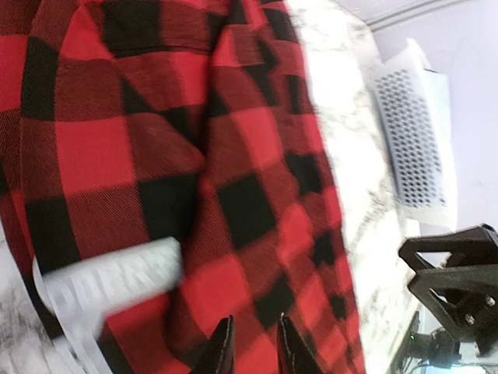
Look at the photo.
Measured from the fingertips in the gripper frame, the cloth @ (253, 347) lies 0.2 centimeters to the left, 8.0 centimeters down and 4.1 centimeters forward.
